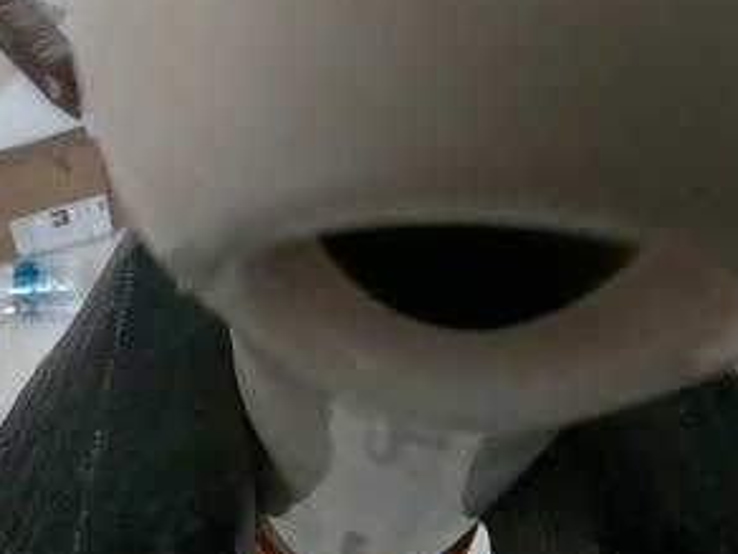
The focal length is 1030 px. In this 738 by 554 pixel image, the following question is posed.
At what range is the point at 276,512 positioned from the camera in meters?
0.083

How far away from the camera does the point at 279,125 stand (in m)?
0.052

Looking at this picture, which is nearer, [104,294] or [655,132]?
[655,132]

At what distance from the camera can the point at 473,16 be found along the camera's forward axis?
48 mm

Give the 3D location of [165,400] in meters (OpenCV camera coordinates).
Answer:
(-0.013, 0.008, 0.064)

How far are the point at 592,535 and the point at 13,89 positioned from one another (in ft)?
3.490

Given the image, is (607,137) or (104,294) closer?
(607,137)

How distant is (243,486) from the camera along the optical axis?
0.214ft

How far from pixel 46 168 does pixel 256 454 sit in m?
0.852

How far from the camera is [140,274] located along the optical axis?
0.072m

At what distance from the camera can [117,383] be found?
0.065 metres

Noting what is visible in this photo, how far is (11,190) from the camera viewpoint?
86.6 cm

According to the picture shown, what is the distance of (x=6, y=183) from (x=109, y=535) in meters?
0.863

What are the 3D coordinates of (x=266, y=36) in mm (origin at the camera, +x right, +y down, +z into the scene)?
(-5, -12, 50)

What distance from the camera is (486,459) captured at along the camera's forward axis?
0.225ft

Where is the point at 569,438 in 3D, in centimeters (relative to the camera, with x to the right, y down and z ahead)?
(1.3, 1.0, 6.8)

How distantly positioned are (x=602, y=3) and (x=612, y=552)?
34 mm

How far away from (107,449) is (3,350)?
860 mm

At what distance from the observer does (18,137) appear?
1.000 metres
